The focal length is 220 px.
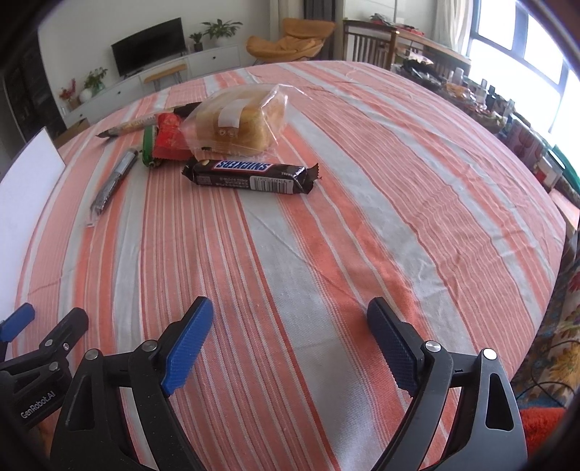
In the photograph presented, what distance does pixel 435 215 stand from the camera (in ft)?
0.50

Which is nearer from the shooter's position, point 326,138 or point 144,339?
point 144,339

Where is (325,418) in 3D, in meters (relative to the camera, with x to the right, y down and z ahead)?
(0.019, 0.088, 0.082)

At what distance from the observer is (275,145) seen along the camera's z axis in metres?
0.20

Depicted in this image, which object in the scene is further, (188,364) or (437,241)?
(437,241)

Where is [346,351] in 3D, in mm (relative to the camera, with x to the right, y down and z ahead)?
(31, 58, 102)

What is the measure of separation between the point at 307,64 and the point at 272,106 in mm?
429

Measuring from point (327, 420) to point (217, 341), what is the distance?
71 mm

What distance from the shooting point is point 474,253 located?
0.13 meters

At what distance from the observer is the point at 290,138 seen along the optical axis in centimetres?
21.2

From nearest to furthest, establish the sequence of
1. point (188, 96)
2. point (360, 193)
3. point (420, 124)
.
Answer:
1. point (360, 193)
2. point (420, 124)
3. point (188, 96)

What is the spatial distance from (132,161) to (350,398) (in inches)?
11.37

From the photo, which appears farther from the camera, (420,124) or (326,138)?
(420,124)

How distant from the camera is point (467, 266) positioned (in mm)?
124

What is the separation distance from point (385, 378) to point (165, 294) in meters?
0.14

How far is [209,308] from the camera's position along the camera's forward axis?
0.361ft

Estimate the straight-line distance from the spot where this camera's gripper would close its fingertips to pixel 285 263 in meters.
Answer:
0.02

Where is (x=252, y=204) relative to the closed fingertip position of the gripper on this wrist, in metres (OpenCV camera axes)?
(-0.026, -0.062, 0.031)

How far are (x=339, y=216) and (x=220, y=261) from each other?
8.5 cm

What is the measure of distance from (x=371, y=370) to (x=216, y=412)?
83 millimetres

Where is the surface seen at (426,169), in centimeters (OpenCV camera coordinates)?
(14.1, -7.1, 18.6)

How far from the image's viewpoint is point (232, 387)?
3.66 inches

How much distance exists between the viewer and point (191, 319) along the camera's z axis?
0.292ft

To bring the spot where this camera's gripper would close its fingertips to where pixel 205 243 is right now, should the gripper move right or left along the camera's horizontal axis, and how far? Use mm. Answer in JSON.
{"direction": "left", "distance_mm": 55}

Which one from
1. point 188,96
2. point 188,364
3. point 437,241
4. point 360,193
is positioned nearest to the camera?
point 188,364

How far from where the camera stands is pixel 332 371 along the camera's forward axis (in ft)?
0.32

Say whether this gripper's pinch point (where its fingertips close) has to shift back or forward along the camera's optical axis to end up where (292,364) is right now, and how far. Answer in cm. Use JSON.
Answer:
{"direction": "back", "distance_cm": 2.9}
